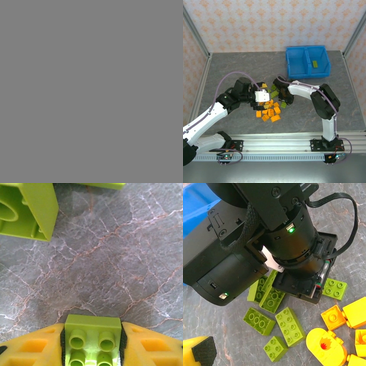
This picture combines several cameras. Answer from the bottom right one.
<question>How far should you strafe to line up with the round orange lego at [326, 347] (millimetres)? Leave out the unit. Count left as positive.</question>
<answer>-42</answer>
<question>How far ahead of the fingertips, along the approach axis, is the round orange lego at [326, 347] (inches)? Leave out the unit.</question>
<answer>4.6</answer>
